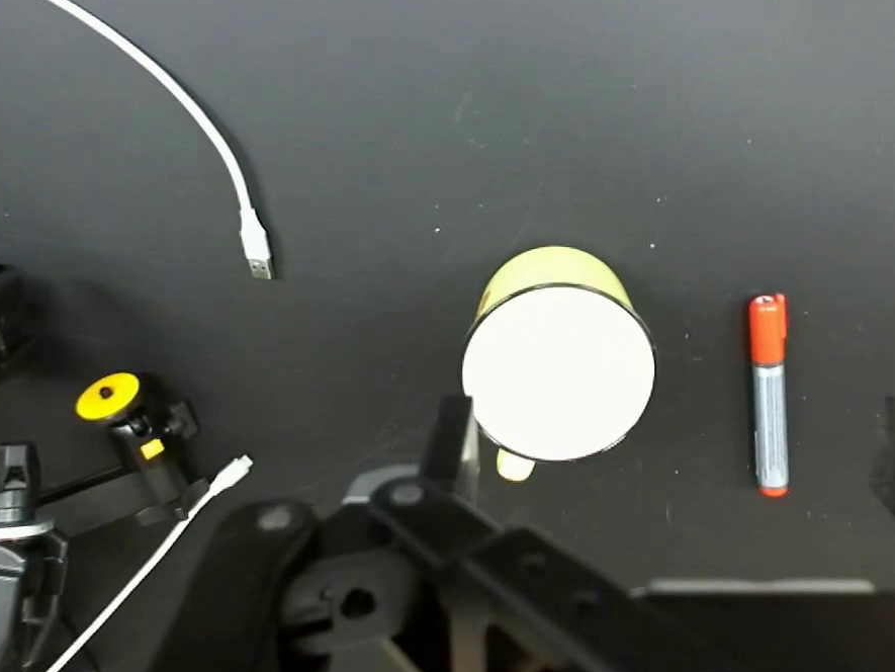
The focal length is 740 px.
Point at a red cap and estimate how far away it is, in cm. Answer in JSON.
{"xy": [768, 307], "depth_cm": 41.9}
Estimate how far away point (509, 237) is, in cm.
41.9
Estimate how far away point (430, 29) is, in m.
0.377
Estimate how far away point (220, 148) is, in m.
0.390
